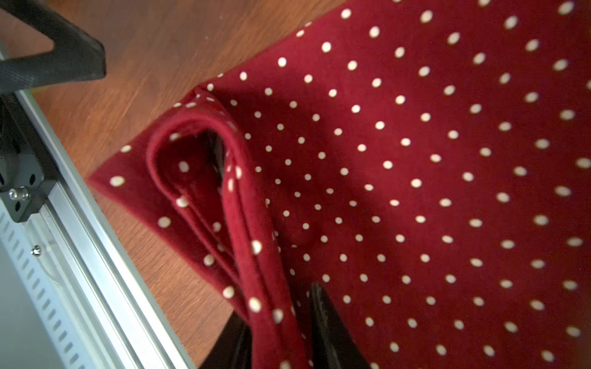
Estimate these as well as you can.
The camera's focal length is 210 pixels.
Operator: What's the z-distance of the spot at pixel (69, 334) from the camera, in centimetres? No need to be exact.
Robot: 18 centimetres
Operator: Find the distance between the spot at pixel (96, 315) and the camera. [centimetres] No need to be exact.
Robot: 17 centimetres
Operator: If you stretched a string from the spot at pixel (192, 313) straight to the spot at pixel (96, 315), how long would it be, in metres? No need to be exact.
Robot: 0.10 metres
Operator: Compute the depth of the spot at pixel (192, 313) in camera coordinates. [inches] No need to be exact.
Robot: 6 inches
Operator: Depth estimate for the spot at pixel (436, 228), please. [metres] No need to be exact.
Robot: 0.10 metres
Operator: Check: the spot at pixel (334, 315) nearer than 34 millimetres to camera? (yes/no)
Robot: no
